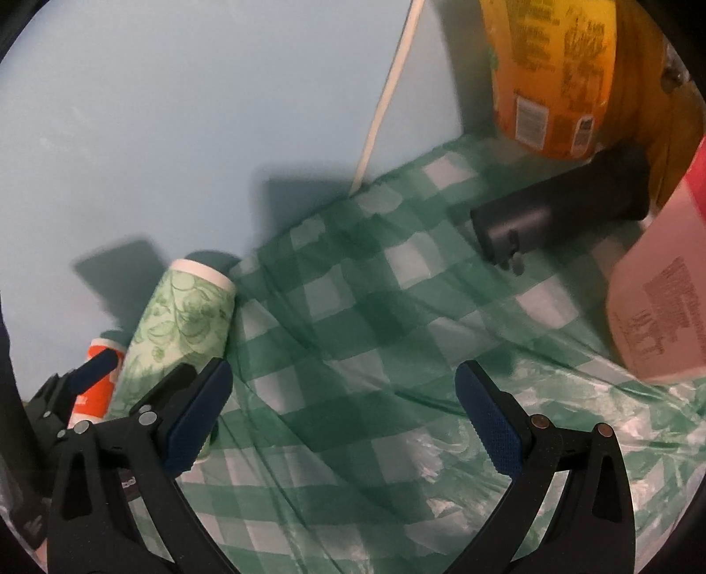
Figure out whether the spot at pixel 181,258 or the spot at pixel 516,363 is nearer the camera.
spot at pixel 516,363

What's the as-the-crow-flies distance from the spot at pixel 516,363 to the spot at pixel 230,203 (mm)? Roughly is fine.
204

Which is the more faraway one, the spot at pixel 485,265 or the spot at pixel 378,155?
spot at pixel 378,155

Tell me how far into the scene the spot at pixel 230,203 sits, measured from the camera. I need it in mm. Roughly is fine.
176

Which has the larger distance to the camera, the spot at pixel 330,288 or the spot at pixel 187,405?
spot at pixel 330,288

